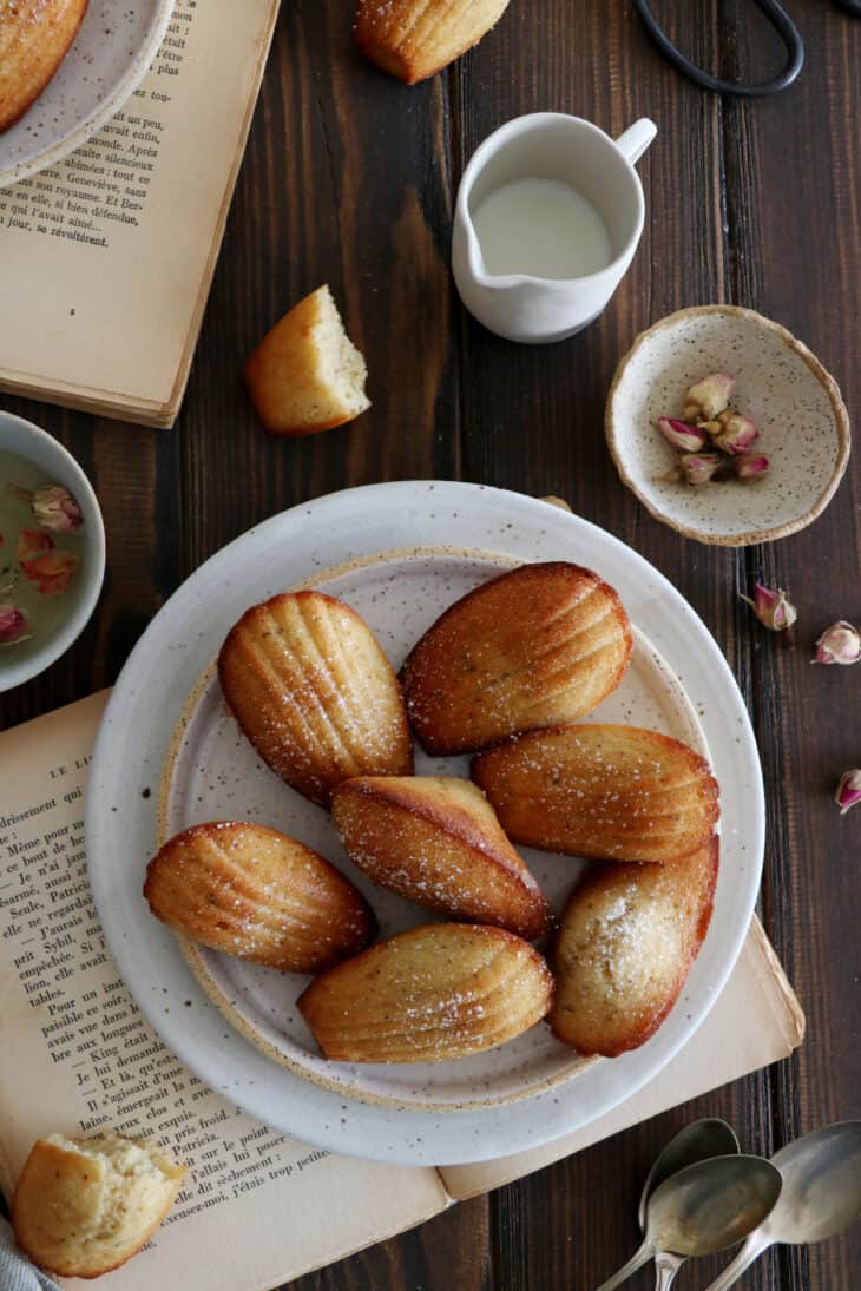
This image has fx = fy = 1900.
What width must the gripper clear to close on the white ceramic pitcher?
Around 7.1cm across.
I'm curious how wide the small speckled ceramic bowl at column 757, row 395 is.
I'd put it at 8.0cm.
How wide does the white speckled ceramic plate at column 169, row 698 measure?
Approximately 20.1cm.
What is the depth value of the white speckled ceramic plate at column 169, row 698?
The camera is 56.8cm from the white speckled ceramic plate at column 169, row 698.
